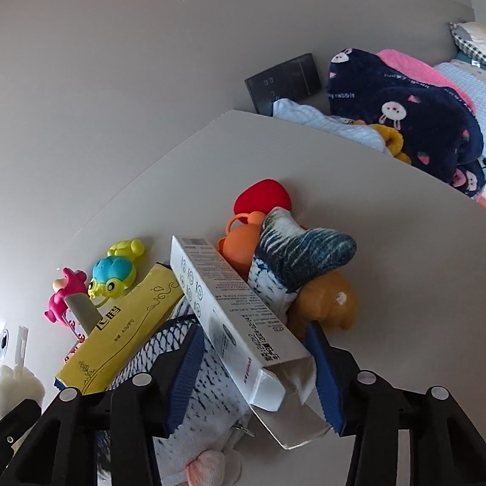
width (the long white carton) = 3.3 cm.
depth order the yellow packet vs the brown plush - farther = The yellow packet.
